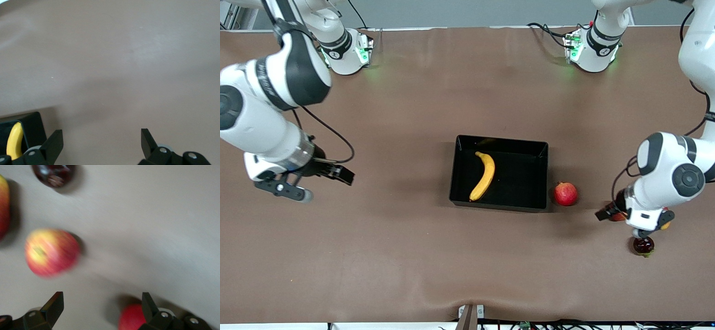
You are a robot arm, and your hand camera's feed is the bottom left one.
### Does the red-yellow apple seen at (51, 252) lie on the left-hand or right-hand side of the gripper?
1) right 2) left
2

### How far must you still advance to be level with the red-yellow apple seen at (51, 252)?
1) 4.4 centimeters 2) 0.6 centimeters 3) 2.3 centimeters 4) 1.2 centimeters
3

